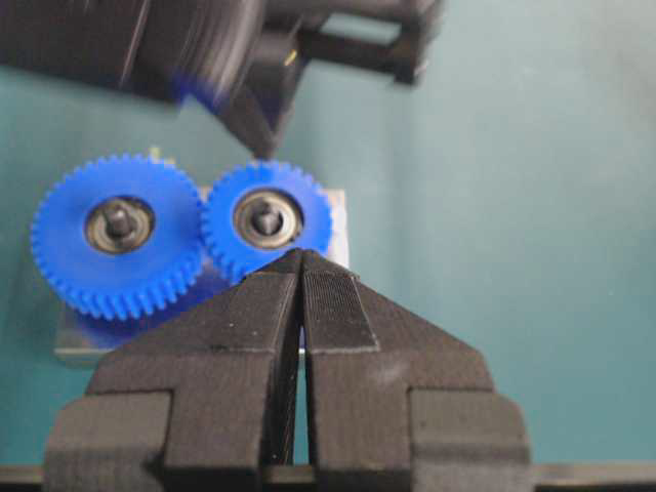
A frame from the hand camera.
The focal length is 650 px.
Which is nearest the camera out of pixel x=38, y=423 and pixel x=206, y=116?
Pixel x=38, y=423.
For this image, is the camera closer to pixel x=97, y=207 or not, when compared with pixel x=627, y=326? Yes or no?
Yes.
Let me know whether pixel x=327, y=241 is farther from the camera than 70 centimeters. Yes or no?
No.
